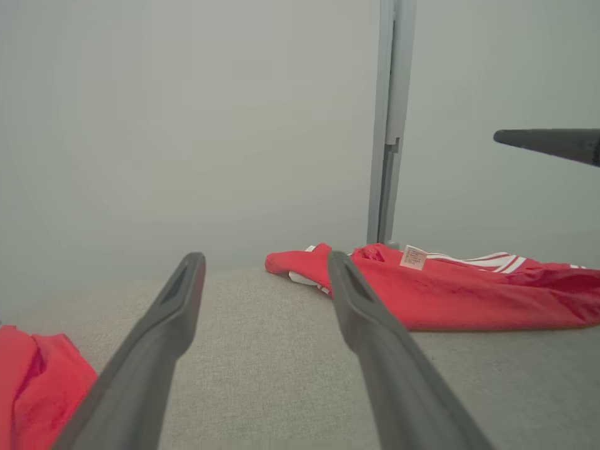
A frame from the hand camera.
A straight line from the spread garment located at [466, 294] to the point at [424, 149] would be 48.7 cm long.
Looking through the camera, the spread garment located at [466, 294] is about 32.9 cm away.
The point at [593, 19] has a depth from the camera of 69.0 cm.
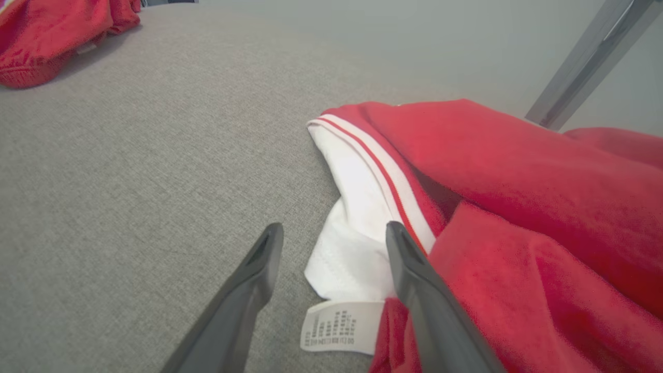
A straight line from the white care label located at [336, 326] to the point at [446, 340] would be 5.6 cm long.
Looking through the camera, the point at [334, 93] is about 23.3 cm away.
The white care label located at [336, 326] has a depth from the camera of 10.7 cm.
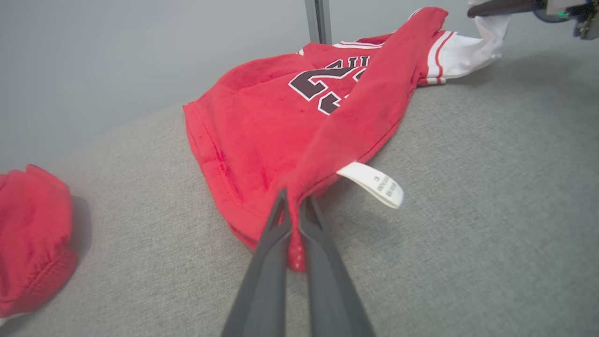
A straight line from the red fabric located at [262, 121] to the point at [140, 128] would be 21.0 cm long.
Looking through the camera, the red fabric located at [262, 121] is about 23.3 cm away.
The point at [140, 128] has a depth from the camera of 32.2 cm.
